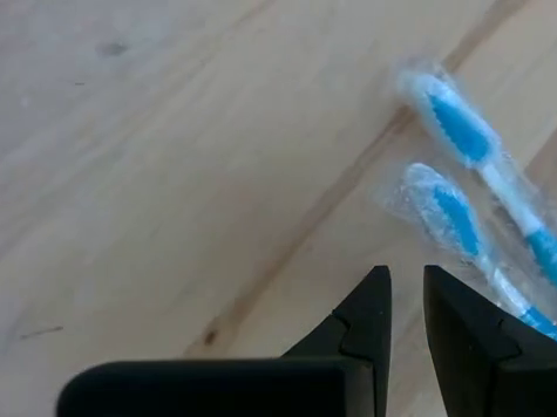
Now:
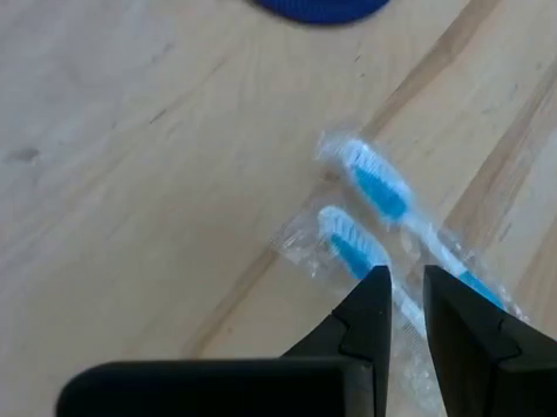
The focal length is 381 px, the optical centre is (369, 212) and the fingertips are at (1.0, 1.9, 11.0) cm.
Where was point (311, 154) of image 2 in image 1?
[382, 89]
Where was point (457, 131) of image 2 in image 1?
[551, 62]
